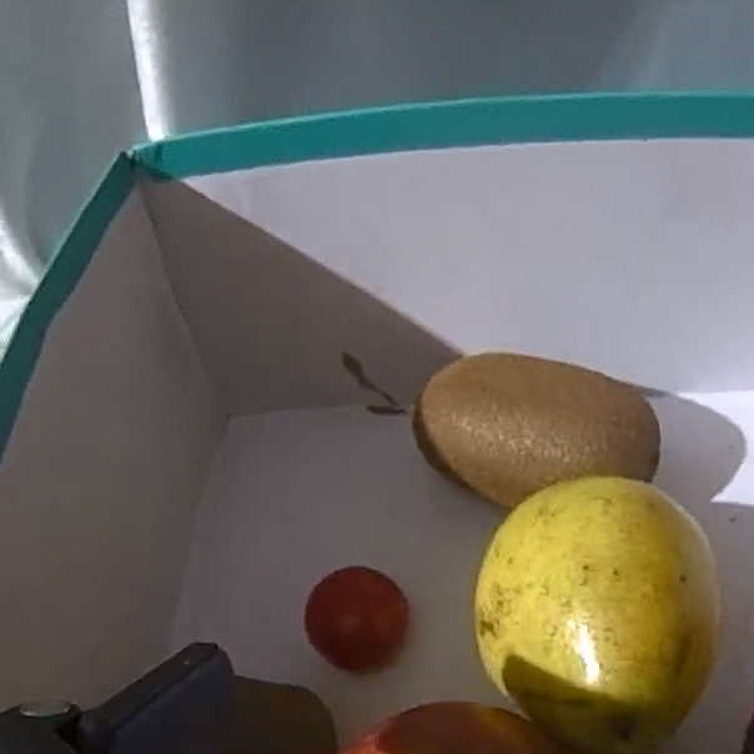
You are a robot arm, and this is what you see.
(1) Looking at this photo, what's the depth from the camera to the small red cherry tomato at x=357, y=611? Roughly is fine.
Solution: 23 cm.
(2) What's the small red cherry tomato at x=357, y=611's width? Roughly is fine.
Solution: 3 cm.
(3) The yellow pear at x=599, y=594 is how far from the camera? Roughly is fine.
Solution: 19 cm.
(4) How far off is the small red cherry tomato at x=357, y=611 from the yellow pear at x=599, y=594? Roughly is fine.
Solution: 7 cm.
